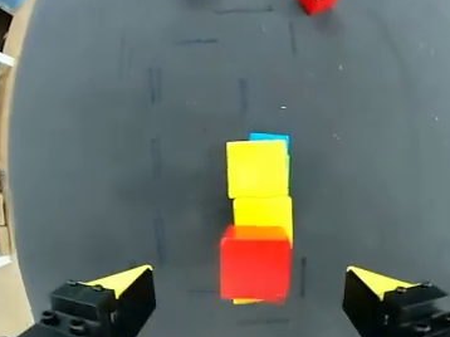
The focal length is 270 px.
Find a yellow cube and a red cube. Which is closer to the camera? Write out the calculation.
Yellow cube: pixel (257, 162), depth ≈ 13.8 cm
Red cube: pixel (254, 253), depth ≈ 10.9 cm
Depths: 10.9 < 13.8
Answer: red cube
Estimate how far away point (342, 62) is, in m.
0.223
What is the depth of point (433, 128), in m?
0.223
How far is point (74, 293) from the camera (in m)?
0.064
